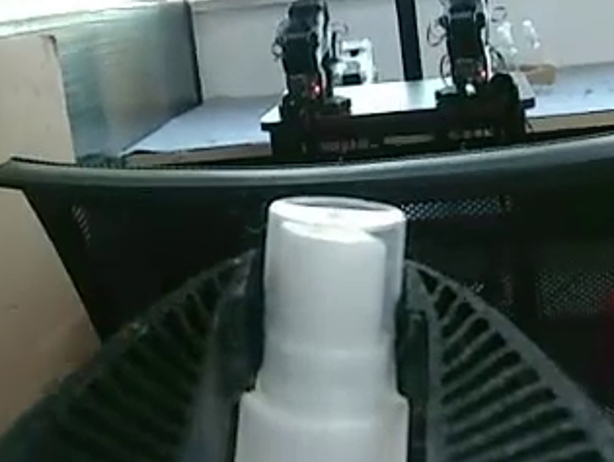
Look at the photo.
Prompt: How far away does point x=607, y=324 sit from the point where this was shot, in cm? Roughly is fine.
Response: 62 cm

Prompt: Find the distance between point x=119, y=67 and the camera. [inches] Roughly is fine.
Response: 68 in

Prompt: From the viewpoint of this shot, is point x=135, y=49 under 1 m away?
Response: No

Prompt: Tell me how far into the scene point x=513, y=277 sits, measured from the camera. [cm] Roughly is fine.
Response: 59 cm

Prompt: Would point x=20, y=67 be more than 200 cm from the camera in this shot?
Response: No

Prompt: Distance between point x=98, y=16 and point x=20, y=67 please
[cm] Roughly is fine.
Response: 45 cm

